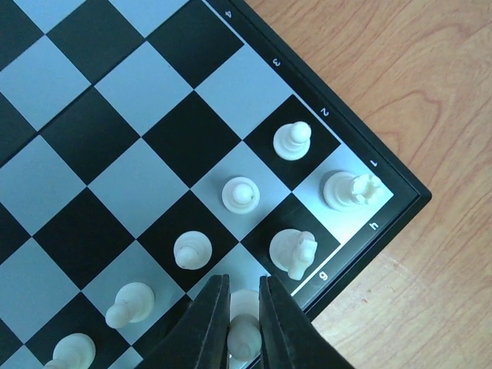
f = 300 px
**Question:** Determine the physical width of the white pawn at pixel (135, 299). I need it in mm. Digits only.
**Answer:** 15

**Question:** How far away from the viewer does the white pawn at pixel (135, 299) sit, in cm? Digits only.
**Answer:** 11.9

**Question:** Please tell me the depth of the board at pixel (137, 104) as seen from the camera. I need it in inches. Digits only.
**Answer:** 5.2

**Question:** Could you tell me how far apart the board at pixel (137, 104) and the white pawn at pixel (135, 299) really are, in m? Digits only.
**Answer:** 0.083

